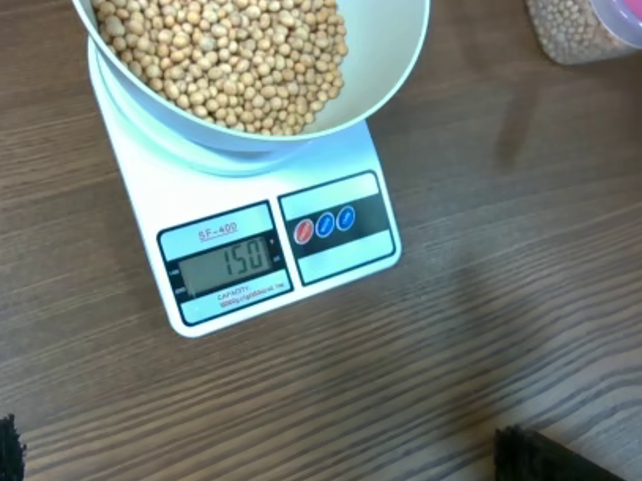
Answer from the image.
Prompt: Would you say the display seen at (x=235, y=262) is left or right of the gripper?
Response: Left.

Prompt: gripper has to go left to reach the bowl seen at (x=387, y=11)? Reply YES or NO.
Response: NO.

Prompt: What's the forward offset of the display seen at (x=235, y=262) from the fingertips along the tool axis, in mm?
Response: About 193 millimetres.

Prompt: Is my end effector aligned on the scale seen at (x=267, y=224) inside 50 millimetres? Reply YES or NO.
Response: YES.

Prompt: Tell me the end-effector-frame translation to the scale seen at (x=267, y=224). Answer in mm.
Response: 3 millimetres left, then 35 millimetres down, then 208 millimetres forward.

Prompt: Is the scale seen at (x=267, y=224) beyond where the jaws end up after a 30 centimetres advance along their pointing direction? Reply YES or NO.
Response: NO.

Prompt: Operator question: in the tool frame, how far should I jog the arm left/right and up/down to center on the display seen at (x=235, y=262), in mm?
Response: 20 millimetres left, then 52 millimetres down.

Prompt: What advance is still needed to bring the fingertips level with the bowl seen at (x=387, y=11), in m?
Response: About 0.229 metres.

